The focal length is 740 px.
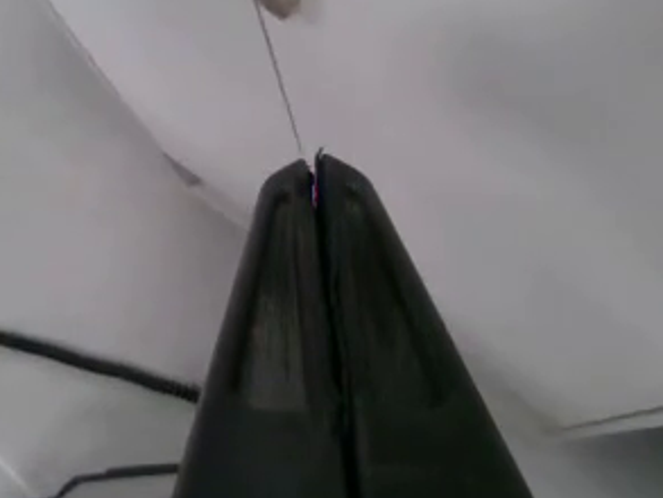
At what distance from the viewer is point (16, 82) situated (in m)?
1.107

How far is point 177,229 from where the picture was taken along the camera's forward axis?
3.357 feet

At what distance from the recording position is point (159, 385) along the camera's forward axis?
0.987 meters

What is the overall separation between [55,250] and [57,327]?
112 mm

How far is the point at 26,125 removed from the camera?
3.571ft

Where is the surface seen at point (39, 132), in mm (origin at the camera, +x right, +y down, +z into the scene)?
(-448, -179, 1083)

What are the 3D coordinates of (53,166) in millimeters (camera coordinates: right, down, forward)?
(-420, -125, 1068)

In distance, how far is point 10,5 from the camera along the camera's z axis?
44.98 inches

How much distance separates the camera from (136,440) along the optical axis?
97.9cm

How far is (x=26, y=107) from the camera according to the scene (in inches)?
43.12

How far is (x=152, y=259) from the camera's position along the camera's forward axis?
1.021 meters

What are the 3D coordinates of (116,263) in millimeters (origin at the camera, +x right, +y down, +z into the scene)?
(-308, 20, 1027)

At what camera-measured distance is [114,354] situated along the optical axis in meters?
1.003
